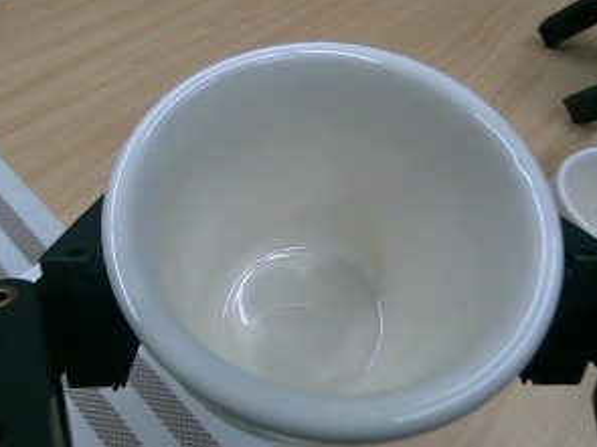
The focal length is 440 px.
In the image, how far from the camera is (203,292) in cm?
10.8

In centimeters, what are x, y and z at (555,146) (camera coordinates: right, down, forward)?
(17.3, -5.2, 30.1)

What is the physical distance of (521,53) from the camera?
36.5cm

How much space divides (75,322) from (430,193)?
0.077m

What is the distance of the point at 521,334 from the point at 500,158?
0.113ft

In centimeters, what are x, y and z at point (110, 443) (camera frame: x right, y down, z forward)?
(-8.0, 9.4, 18.3)

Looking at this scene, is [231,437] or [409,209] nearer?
[409,209]

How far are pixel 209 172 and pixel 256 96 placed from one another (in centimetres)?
2.0

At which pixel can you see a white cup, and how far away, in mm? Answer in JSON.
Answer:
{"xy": [328, 241], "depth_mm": 127}

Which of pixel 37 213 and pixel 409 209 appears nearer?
pixel 409 209

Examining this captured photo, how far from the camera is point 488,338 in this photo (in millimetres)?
71

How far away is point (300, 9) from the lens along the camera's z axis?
1.302 ft

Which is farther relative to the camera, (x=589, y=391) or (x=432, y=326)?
(x=589, y=391)

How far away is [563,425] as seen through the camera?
0.197m

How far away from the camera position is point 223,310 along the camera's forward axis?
4.69 inches

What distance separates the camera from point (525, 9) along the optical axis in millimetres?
407

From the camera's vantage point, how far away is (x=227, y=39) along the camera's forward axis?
366mm

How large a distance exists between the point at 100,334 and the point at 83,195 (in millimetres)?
212
